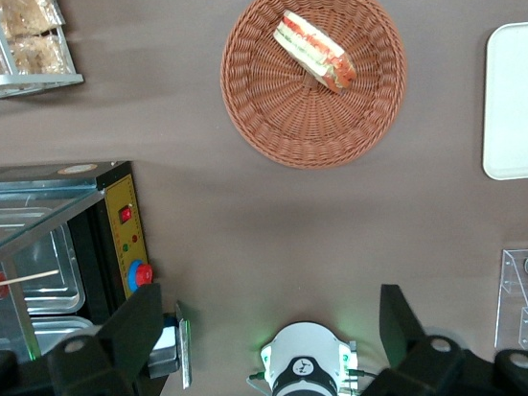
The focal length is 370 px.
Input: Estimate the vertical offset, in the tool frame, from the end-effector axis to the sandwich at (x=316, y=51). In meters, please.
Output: 0.158 up
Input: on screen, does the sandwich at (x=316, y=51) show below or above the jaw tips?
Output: above
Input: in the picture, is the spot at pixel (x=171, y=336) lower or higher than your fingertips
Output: lower
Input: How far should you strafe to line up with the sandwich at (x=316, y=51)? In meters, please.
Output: 0.035 right
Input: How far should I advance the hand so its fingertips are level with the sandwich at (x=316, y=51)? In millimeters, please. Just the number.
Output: 387
